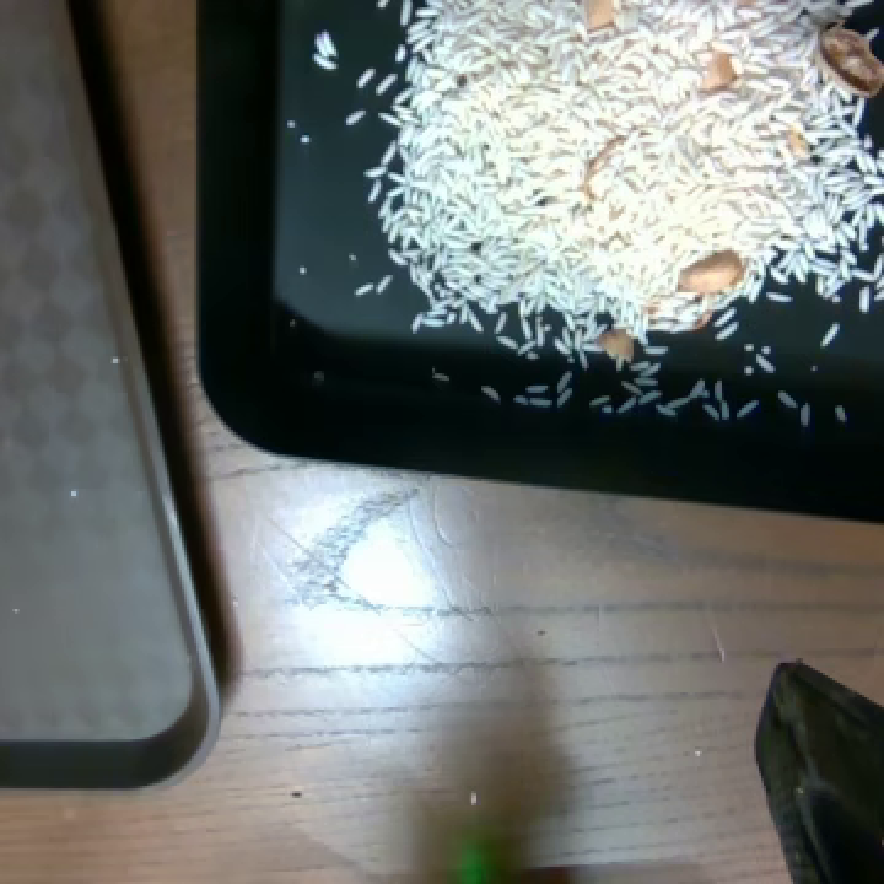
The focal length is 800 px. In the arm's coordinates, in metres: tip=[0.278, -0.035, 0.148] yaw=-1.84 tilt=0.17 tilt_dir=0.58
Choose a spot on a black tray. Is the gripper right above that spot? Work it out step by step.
Black tray: at (317, 364)
Spot straight below the gripper: (426, 392)
Offset right in the picture: about -0.034 m
Offset up in the picture: about 0.007 m
Picture right, in the arm's axes = (cos(yaw), sin(yaw)) = (cos(-1.84), sin(-1.84)) = (-0.266, -0.964)
Picture up, in the arm's axes = (-sin(yaw), cos(yaw)) = (0.964, -0.266)
Move = offset right * picture right + offset up * picture up = -0.034 * (-0.266, -0.964) + 0.007 * (0.964, -0.266) = (0.016, 0.031) m
Target = tip + move = (0.278, -0.035) + (0.016, 0.031) = (0.294, -0.004) m
Distance to move = sqrt(0.016^2 + 0.031^2) = 0.035 m
Lined up (within 0.02 m)? 0.035 >= 0.02, so no
